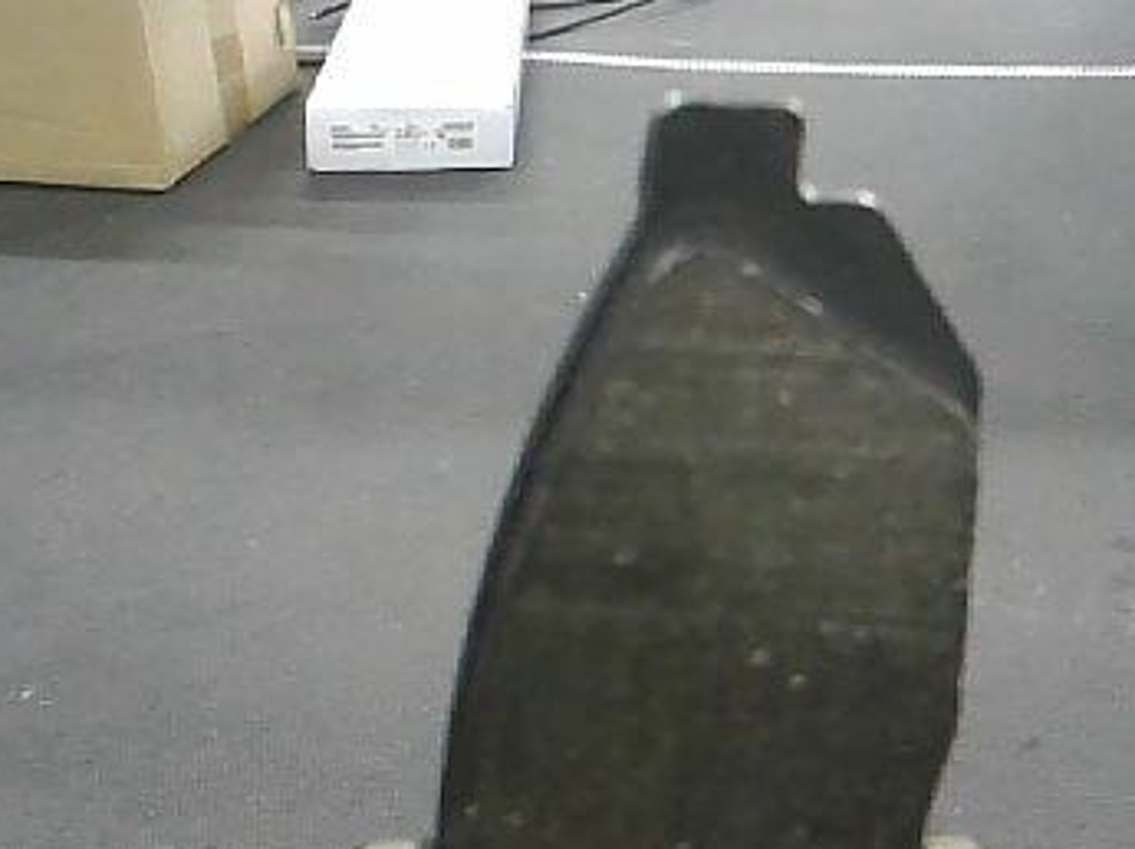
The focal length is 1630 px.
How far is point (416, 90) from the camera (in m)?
1.106
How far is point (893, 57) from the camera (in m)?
1.336
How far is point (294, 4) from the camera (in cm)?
148.7
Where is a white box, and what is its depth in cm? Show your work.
Position in the image: (412, 93)
Edges: (333, 46), (521, 46)
Apparent span = 521 - 333 = 188 px
Real span ~ 13.6 cm
Depth = focal length * real span / apparent span = 1630 * 13.6 / 188 = 117.9 cm
